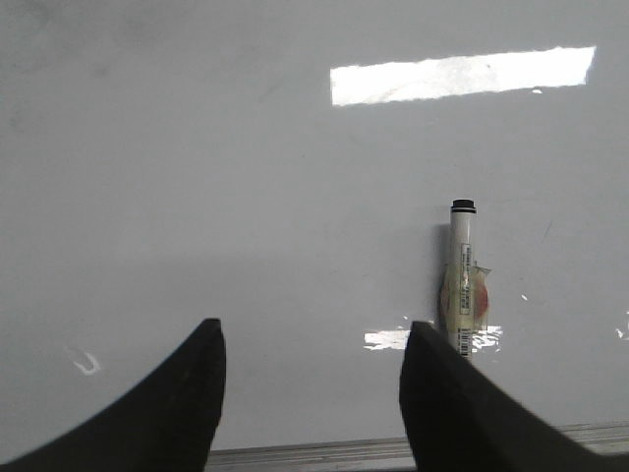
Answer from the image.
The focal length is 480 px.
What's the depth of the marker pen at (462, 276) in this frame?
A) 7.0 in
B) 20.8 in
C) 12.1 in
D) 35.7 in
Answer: C
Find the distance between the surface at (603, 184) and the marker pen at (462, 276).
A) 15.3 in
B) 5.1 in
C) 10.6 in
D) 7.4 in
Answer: B
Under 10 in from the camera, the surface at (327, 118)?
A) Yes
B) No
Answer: B
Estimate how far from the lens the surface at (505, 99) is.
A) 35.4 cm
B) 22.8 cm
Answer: A
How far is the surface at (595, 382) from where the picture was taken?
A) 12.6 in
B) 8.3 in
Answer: A
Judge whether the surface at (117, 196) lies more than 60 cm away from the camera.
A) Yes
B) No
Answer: B
